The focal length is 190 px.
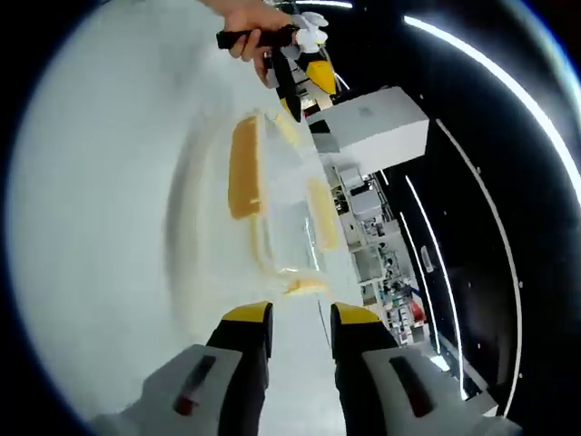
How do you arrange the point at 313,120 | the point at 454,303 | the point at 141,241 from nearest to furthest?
1. the point at 141,241
2. the point at 313,120
3. the point at 454,303

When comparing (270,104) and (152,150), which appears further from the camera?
(270,104)

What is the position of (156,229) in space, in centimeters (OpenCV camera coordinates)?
(-11.4, 0.6, 11.9)

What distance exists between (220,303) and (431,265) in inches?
277.56

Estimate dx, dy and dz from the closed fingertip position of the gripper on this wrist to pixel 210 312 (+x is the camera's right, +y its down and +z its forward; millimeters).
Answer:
(-91, 23, 12)

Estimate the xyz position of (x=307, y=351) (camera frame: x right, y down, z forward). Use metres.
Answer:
(0.008, 0.201, 0.249)

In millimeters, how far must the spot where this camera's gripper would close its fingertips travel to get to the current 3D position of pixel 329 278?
368

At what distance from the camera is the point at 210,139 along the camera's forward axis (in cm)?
21.7

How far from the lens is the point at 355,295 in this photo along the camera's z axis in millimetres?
738

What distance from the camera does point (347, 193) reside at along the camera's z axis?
8.492 ft

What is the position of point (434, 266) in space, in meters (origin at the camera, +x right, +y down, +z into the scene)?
(4.482, 1.505, 5.226)

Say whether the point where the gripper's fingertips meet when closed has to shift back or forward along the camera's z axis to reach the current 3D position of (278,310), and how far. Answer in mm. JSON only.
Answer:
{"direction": "forward", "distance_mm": 105}

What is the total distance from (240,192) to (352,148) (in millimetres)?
2999

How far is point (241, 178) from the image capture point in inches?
5.61

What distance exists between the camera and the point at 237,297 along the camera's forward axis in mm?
178

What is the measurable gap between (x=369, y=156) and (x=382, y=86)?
1.692m

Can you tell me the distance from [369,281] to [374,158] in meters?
2.164

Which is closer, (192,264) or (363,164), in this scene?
(192,264)

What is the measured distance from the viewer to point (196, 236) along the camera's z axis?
0.158 m

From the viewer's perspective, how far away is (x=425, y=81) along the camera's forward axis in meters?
1.928

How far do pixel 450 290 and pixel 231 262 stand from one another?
565.3 cm

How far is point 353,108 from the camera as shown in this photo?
9.261 feet

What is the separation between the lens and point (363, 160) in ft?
10.133

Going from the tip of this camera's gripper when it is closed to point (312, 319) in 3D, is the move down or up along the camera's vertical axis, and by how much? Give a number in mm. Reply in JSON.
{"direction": "down", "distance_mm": 118}

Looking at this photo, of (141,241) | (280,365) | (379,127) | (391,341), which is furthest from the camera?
(379,127)

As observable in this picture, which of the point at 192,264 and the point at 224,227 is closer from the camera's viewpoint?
the point at 192,264

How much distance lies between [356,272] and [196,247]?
219.5 centimetres
